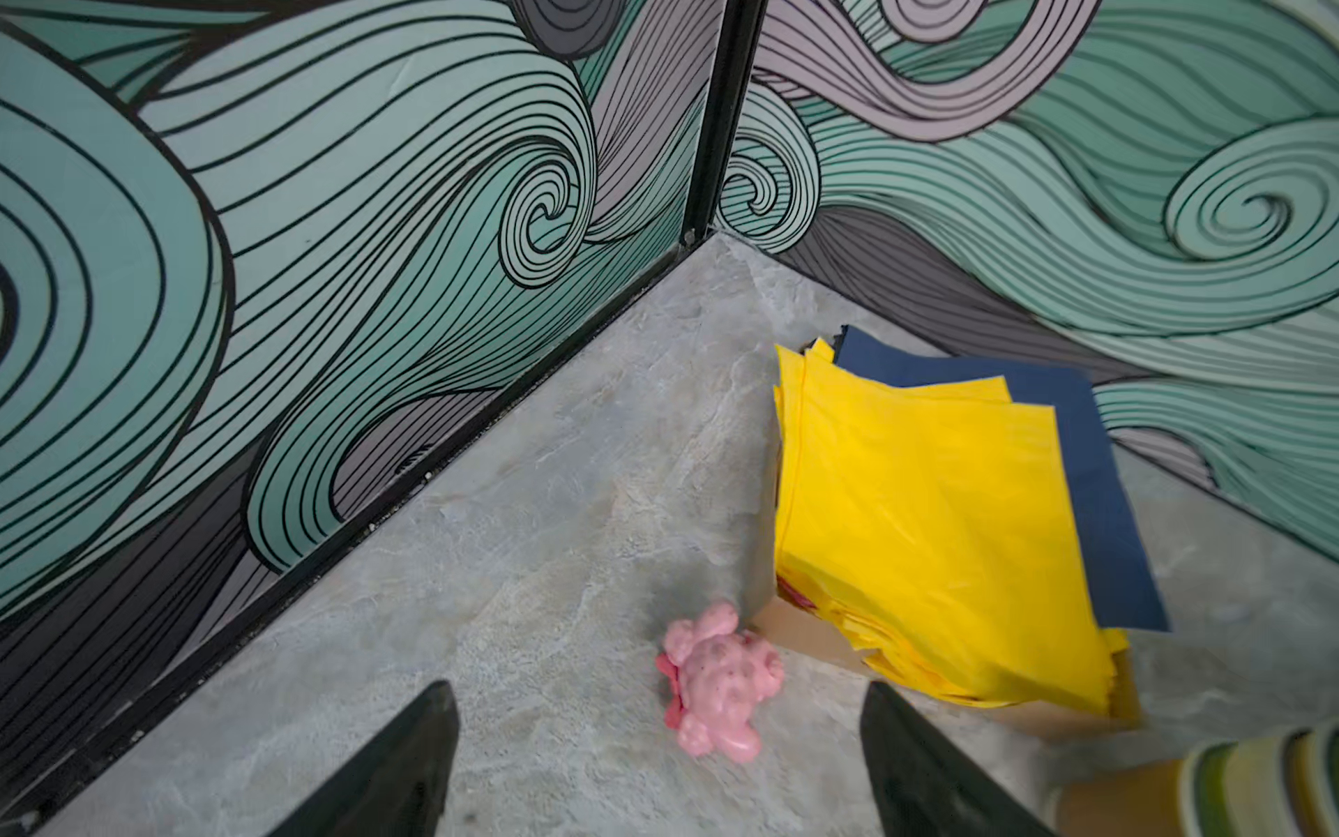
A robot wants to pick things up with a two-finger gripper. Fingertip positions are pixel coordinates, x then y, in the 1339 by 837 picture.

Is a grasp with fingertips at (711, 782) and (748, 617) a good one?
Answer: No

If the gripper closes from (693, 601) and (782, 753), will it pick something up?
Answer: Yes

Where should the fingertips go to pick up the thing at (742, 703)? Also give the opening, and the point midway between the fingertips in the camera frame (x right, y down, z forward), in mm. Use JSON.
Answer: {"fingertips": [[667, 613], [765, 772]], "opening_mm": 90, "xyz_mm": [30, 135, 265]}

